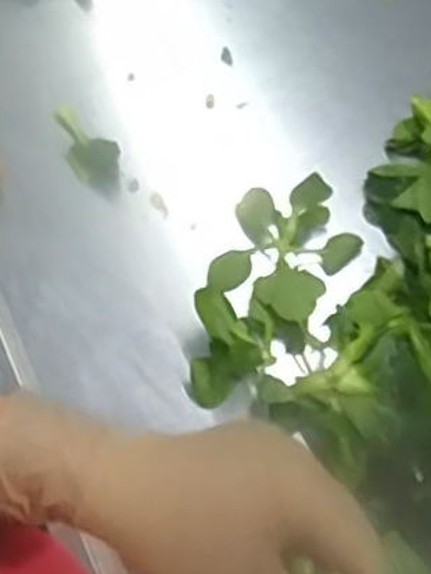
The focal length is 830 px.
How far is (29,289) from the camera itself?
0.618m

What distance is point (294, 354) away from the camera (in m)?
0.600

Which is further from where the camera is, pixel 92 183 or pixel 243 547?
pixel 92 183

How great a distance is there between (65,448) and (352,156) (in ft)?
1.284

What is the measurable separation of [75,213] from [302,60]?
9.32 inches

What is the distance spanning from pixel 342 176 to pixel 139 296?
0.191m

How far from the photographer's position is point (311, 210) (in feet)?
2.044

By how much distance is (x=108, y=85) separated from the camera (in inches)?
27.59

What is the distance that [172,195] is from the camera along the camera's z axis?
657mm

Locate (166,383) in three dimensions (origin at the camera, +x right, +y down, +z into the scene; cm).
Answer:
(-3.4, 6.6, 58.8)

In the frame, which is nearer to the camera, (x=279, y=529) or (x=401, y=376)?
(x=279, y=529)

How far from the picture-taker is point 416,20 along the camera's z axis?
723mm

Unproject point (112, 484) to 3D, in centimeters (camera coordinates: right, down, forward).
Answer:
(-4.3, 8.2, 35.7)

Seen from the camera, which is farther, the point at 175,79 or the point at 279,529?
the point at 175,79

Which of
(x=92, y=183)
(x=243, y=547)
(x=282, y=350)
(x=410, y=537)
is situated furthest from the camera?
(x=92, y=183)

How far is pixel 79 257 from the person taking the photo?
0.628 metres

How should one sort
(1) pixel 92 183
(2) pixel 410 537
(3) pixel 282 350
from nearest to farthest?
(2) pixel 410 537 < (3) pixel 282 350 < (1) pixel 92 183

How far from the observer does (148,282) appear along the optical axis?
2.005 ft

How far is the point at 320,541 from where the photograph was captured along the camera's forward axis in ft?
1.174

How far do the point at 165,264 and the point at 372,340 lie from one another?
6.34 inches

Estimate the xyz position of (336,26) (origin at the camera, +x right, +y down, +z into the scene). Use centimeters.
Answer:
(10.6, -22.8, 71.3)

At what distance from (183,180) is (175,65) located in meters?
0.115
